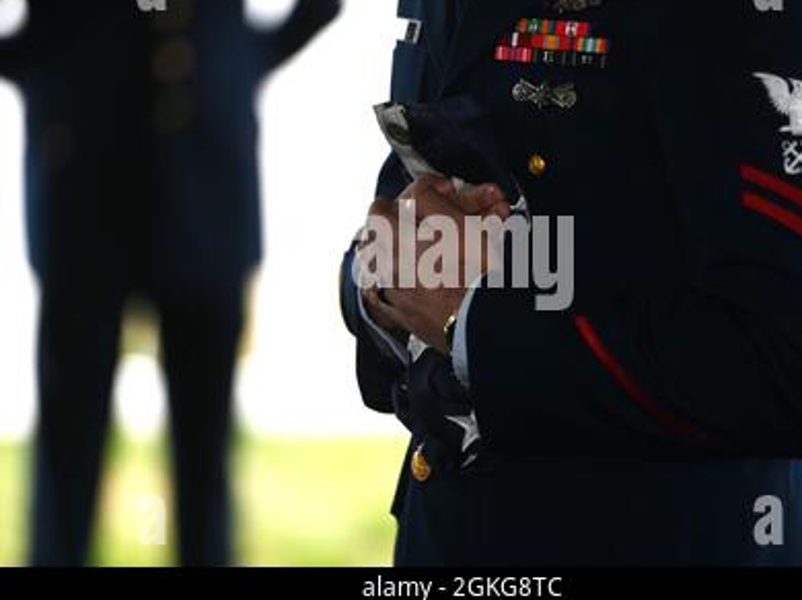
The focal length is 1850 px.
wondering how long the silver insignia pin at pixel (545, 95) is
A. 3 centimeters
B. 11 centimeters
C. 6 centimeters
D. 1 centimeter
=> C
